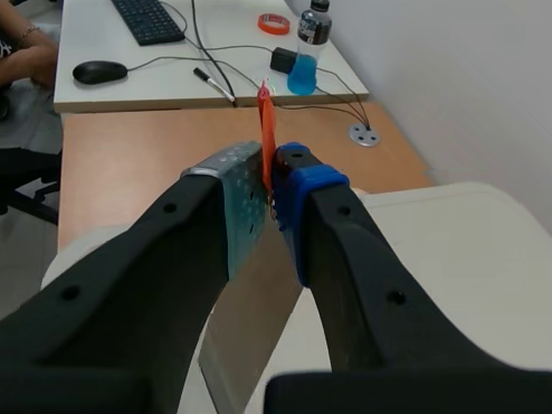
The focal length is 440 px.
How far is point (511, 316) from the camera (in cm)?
43.1
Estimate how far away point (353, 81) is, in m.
1.090
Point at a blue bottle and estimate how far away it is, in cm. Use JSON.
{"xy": [314, 26], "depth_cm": 89.6}
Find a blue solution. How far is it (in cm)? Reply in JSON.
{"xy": [302, 76], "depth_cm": 99.2}
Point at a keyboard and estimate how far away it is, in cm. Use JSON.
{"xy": [143, 12], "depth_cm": 108.9}
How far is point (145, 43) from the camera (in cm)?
100.7
